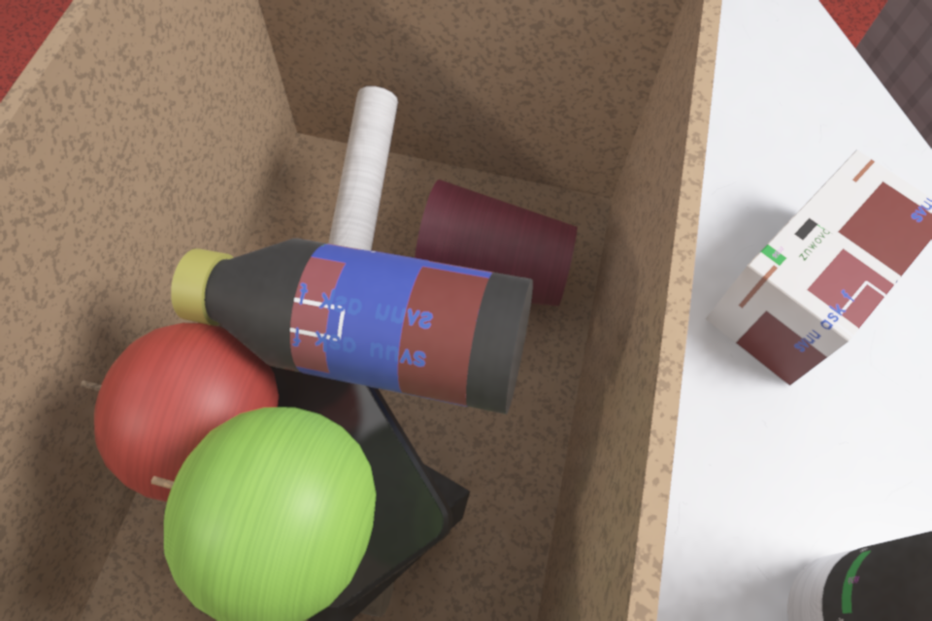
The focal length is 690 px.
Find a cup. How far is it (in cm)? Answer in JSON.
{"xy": [496, 239], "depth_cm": 40.7}
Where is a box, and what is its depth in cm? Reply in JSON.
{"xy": [826, 269], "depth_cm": 40.2}
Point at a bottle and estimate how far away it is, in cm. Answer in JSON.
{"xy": [366, 317], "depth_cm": 24.6}
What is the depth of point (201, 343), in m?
0.264
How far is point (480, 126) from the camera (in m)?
0.472
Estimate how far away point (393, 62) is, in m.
0.438
